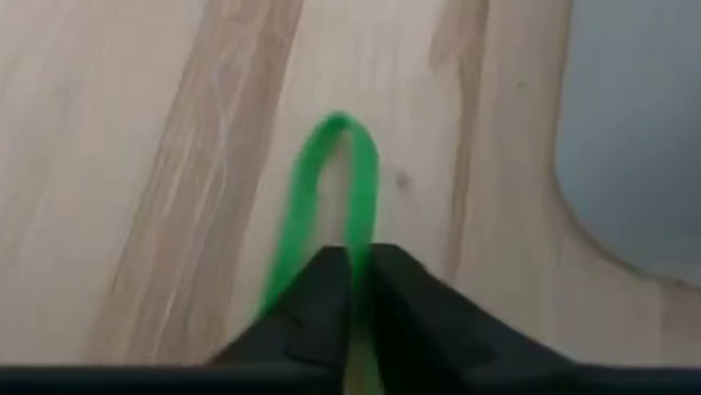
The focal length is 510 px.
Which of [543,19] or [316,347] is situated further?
[543,19]

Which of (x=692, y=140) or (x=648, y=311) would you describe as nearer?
(x=692, y=140)

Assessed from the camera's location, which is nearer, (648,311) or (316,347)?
(316,347)

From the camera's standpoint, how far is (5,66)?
0.109m

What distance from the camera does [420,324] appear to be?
2.78 inches

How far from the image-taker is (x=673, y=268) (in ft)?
0.361

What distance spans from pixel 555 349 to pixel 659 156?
0.155ft

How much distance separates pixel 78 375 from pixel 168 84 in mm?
92

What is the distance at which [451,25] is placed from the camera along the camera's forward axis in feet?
0.420

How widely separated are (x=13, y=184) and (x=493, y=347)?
102 mm

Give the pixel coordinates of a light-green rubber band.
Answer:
(327, 190)

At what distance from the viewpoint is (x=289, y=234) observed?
0.361ft

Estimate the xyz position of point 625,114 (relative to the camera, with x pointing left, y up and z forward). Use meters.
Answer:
(-0.050, 0.015, 0.095)

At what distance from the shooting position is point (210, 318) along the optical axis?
104mm

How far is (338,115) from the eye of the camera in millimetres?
118

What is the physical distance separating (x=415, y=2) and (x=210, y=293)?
0.285ft

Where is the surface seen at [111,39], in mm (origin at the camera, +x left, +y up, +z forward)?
(58, 38, 114)

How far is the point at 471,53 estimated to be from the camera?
0.416ft
